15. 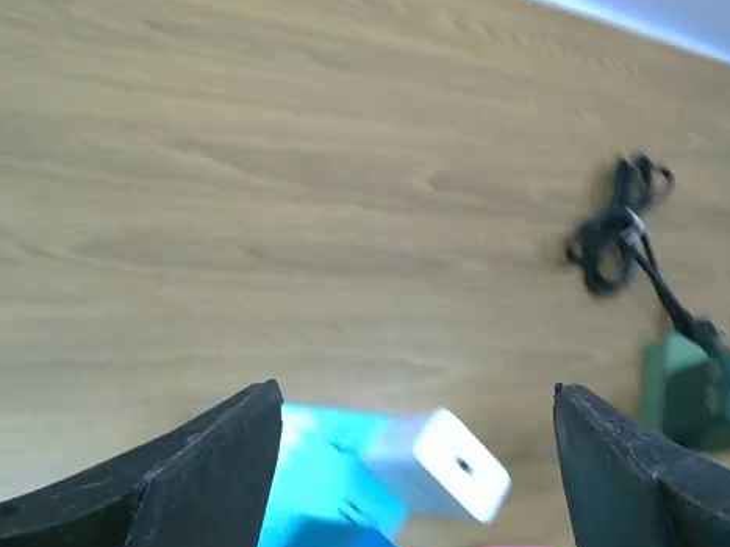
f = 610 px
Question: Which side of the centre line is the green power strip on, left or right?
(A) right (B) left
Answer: A

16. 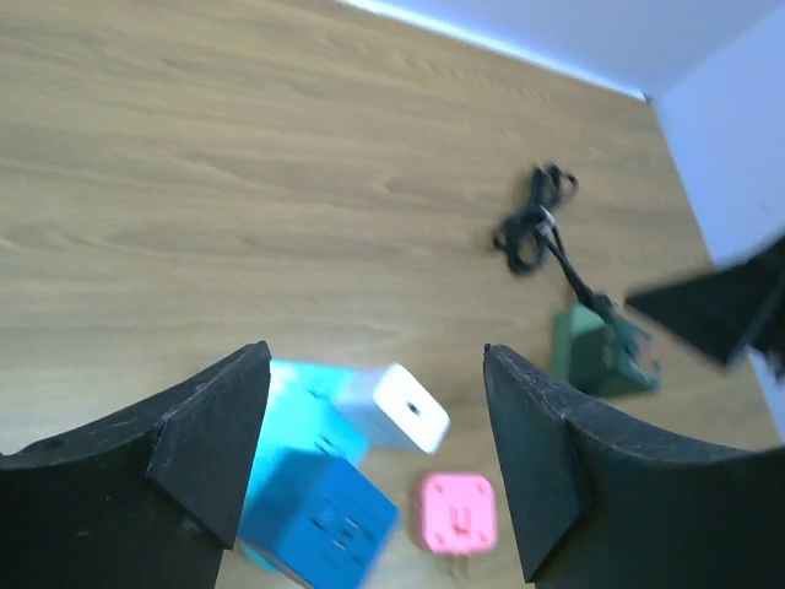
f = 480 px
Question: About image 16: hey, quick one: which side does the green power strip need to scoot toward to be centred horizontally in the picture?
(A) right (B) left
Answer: B

